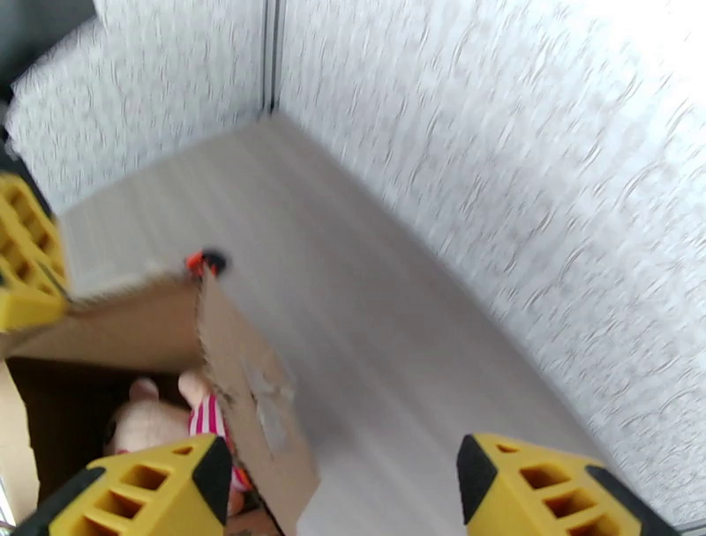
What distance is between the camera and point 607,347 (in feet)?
1.23

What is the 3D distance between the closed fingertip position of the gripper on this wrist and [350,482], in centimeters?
31.5

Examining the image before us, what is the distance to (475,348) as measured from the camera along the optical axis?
460mm

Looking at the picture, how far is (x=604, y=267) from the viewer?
0.34 metres

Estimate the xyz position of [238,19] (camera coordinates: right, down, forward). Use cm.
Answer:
(-19.9, -45.0, 52.4)

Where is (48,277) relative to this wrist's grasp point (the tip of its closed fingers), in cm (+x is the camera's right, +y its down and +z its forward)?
(-13.1, -4.6, 2.7)

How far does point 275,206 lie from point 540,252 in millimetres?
375

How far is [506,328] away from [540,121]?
11.42 inches

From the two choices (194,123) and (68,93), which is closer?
(68,93)

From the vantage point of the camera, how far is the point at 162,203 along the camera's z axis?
20.32 inches

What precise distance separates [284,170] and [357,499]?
490 millimetres

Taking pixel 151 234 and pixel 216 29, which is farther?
pixel 216 29

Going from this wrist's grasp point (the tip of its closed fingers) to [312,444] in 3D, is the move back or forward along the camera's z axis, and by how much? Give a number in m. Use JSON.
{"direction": "forward", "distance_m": 0.278}

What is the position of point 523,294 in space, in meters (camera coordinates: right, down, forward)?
(0.236, 0.033, 0.462)

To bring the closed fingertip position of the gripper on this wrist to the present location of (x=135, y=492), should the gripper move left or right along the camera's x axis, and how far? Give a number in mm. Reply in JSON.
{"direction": "left", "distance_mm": 46}

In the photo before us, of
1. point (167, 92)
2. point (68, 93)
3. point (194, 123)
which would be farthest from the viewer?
point (194, 123)

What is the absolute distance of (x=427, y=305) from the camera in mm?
486

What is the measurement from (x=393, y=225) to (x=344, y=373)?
0.24 meters

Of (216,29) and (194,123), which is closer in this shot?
(216,29)

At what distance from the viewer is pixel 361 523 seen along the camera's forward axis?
32.4 centimetres

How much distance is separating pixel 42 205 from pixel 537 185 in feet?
1.45

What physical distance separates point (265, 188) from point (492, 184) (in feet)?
1.10

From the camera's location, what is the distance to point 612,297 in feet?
1.14

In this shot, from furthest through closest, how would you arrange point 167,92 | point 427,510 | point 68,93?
point 167,92, point 68,93, point 427,510

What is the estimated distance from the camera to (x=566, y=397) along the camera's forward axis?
43.7cm

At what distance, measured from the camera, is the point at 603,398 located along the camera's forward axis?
1.328ft

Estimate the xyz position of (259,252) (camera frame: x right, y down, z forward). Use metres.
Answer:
(-0.120, -0.024, 0.492)
